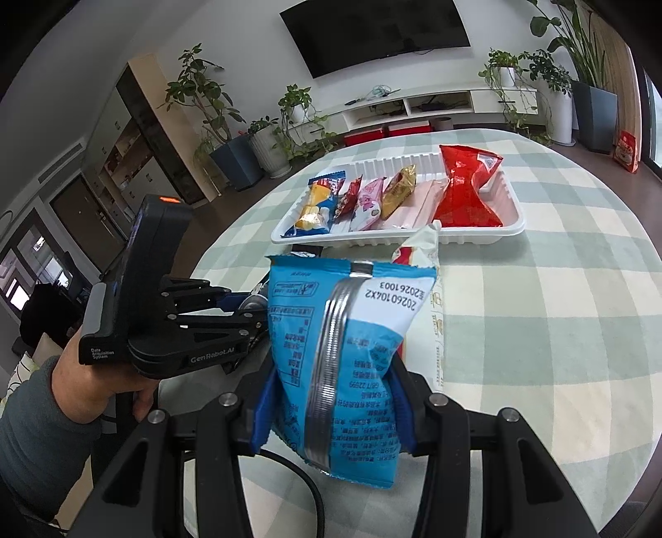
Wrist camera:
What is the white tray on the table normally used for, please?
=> It is normally used for holding or carrying small items together.
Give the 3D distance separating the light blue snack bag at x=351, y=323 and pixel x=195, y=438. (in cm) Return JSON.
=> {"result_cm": 6.3}
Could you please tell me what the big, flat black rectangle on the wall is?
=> A television
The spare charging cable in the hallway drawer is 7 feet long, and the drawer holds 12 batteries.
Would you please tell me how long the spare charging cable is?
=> 7 feet
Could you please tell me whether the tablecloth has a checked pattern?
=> Yes, it does.
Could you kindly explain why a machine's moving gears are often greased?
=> Grease reduces friction and wear, so the gears turn smoothly and last longer.
